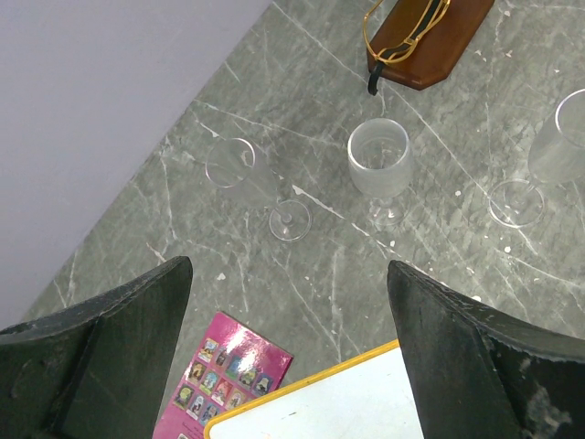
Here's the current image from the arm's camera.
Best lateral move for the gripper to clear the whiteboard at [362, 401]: left.
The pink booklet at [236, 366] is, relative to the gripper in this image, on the left.
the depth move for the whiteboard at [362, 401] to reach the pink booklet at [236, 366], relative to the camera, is farther
